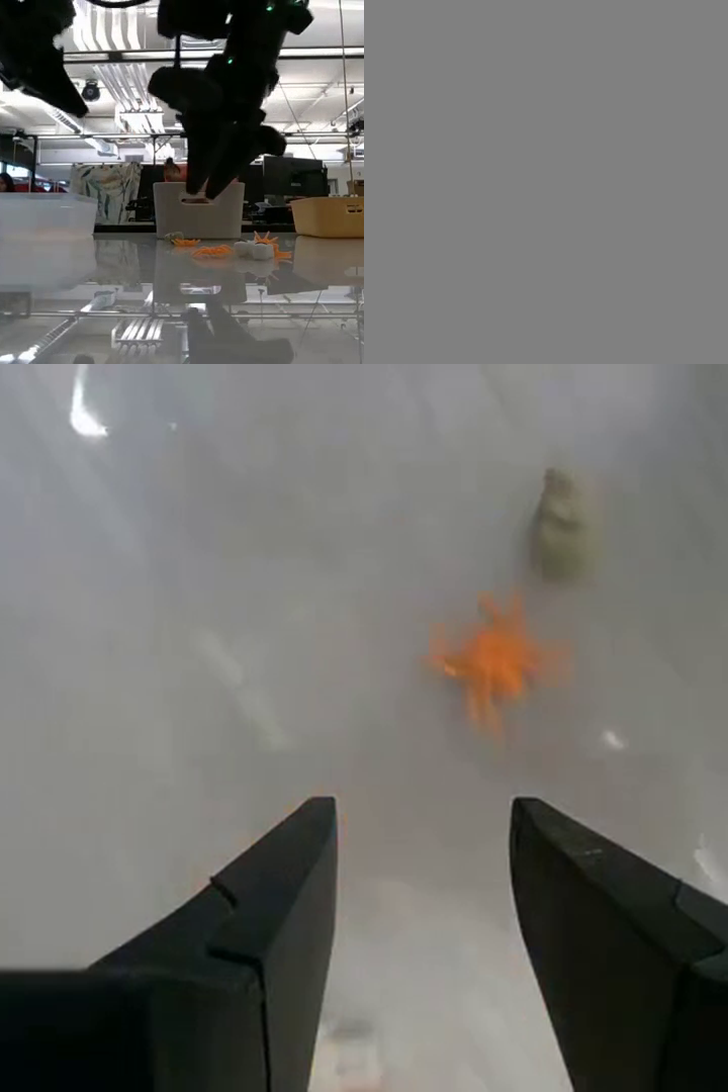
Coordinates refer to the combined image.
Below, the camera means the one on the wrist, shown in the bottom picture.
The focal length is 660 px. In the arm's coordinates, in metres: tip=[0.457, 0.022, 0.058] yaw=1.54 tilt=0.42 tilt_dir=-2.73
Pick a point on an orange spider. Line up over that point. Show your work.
Orange spider: pixel (492, 666)
Spot straight below the gripper: (459, 803)
Error right in the picture ≈ 0.008 m
Error up in the picture ≈ 0.033 m
Picture right, in the arm's axes = (cos(yaw), sin(yaw)) = (cos(1.54), sin(1.54)) = (0.031, 1.000)
Picture up, in the arm's axes = (-sin(yaw), cos(yaw)) = (-1.000, 0.031)
Move = error right × picture right + error up × picture up = 0.008 × (0.031, 1.000) + 0.033 × (-1.000, 0.031) = (-0.033, 0.009) m
New position = tip + move = (0.457, 0.022) + (-0.033, 0.009) = (0.424, 0.031) m
Length of the move = √((-0.033)² + 0.009²) = 0.034 m
Already lined up (within 0.02 m)? 0.034 ≥ 0.02, so no
